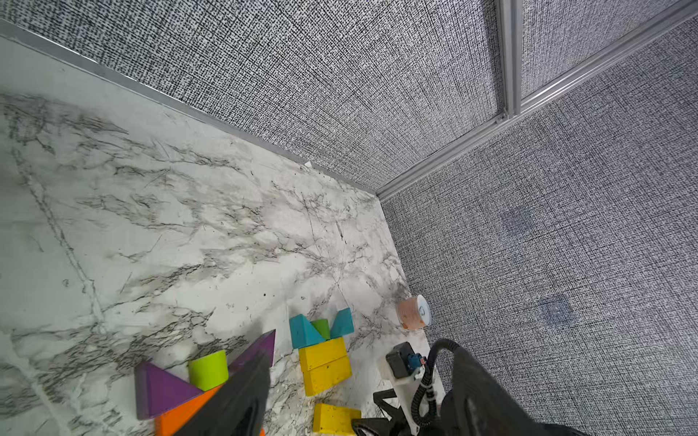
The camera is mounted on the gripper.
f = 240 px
Report the depth value at the spot at (556, 233). Report lengths in centimetres. -> approximately 61.6 centimeters
How far is the spot at (173, 76) from the spot at (90, 72)? Report lengths in centimetres. -> approximately 8.5 centimeters
How far away from the viewer does the spot at (85, 150) sit? Report lengths in centimetres. -> approximately 24.5 centimeters
The spot at (355, 84) or the spot at (222, 174), which one's closer? -> the spot at (222, 174)
depth from camera for the spot at (249, 106)
Report lengths in centimetres. -> approximately 42.8 centimeters
Could you estimate how far the spot at (90, 72) is from the camera? Report lengths in centimetres. -> approximately 28.5 centimeters
Guess how far the spot at (173, 76) is from the lens. Report lengths in centimetres. -> approximately 34.6 centimeters
Measure the straight-line distance from the spot at (85, 150) to the spot at (355, 84). Report lengths in centimetres. -> approximately 39.5 centimeters
